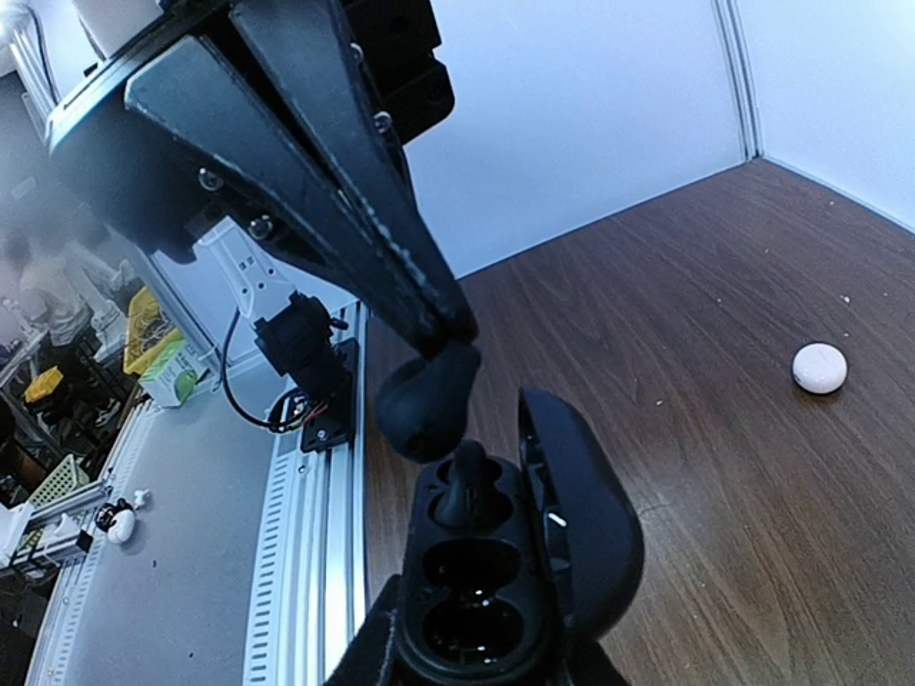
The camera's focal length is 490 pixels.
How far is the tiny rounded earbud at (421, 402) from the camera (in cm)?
7.0
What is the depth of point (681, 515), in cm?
31.4
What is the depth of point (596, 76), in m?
0.628
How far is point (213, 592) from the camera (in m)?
0.409
